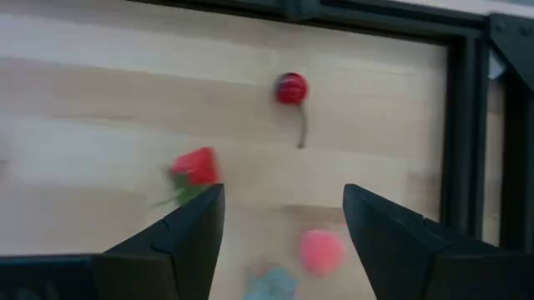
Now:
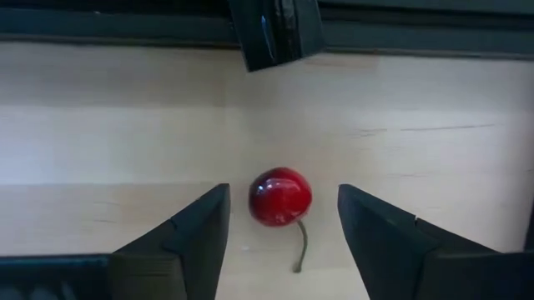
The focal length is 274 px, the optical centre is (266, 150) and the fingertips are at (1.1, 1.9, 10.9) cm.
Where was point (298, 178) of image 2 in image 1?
[304, 79]
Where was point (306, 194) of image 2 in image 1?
[306, 89]
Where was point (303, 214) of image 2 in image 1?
[303, 99]
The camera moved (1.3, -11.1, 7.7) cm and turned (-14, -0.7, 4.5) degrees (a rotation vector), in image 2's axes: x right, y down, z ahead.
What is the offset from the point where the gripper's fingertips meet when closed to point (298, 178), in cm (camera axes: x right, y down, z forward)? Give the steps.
Same point in image 1: (304, 79)
Lens distortion: small
Without the rotation = (304, 79) rotated by (14, 0.7, -4.5) degrees = (302, -2)
Parallax in y = -2 - 178 = -180 px
Pixels from centre = -2 - 150 = -152 px
Depth = (focal length * move down - pixels from centre * move ahead) / parallax = (274 * (-11.1) - (-152) * 7.7) / (-180) = (-3041.4 - (-1170.4)) / (-180) = -1871 / (-180) = 10.4 cm
Right of the camera = (x - centre x) * depth / focal length = (298 - 266) * 10.4 / 274 = 1.2 cm
Down from the camera = (y - centre y) * depth / focal length = (178 - 150) * 10.4 / 274 = 1.1 cm
Offset = (right, down, depth) - fingertips = (1.2, 1.1, 10.4) - (1.1, 1.9, 10.9) = (0.1, -0.8, -0.5) cm
If I closed now, would that point be between the fingertips? yes
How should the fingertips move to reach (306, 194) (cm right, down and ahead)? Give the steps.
Same point in image 1: (306, 89)
Lens distortion: small
Without the rotation = (306, 89) rotated by (14, 0.7, -4.5) degrees = (305, 9)
Parallax in y = 9 - 194 = -185 px
Pixels from centre = 9 - 150 = -141 px
Depth = (focal length * move down - pixels from centre * move ahead) / parallax = (274 * (-11.1) - (-141) * 7.7) / (-185) = (-3041.4 - (-1085.7)) / (-185) = -1955.7 / (-185) = 10.6 cm
Right of the camera = (x - centre x) * depth / focal length = (306 - 266) * 10.6 / 274 = 1.5 cm
Down from the camera = (y - centre y) * depth / focal length = (194 - 150) * 10.6 / 274 = 1.7 cm
Offset = (right, down, depth) - fingertips = (1.5, 1.7, 10.6) - (1.1, 1.9, 10.9) = (0.4, -0.2, -0.3) cm
If I closed now, would that point be between the fingertips? yes
